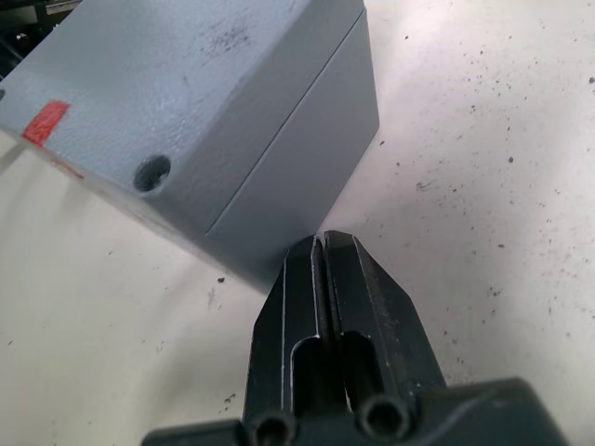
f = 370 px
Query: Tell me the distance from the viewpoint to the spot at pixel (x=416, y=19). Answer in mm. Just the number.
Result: 138
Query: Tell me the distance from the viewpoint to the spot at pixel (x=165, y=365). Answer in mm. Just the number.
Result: 116
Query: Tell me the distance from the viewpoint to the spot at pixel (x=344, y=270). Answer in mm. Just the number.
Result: 74
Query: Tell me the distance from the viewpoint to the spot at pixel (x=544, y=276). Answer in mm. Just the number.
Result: 88
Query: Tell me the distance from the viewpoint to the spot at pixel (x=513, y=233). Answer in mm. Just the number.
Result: 95
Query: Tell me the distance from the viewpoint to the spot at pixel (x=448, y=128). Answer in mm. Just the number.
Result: 114
